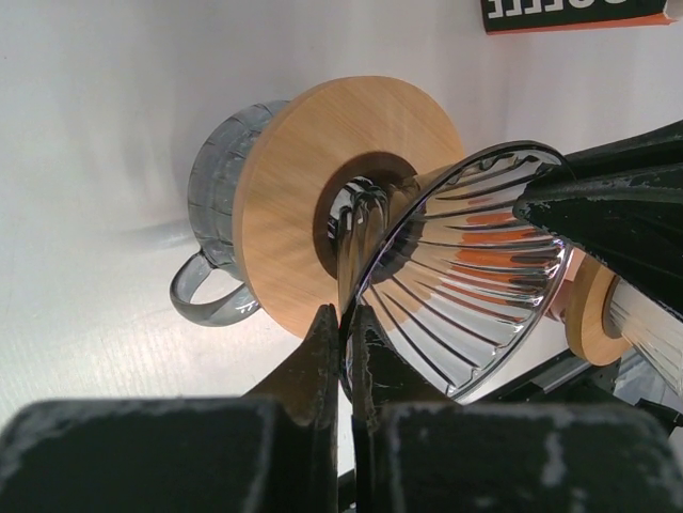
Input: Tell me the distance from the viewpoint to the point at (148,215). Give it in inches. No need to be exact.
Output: 10 inches
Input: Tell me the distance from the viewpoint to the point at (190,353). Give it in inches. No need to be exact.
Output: 11 inches
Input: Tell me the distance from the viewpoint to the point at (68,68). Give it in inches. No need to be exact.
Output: 8 inches
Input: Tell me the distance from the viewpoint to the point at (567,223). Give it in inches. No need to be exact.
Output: 6 inches
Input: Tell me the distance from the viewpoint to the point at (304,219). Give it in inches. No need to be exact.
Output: 7 inches
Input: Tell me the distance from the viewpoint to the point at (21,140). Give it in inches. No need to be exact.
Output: 8 inches
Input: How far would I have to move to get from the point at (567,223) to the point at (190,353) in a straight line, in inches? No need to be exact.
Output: 9 inches
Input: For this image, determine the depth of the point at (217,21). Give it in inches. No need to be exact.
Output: 10 inches
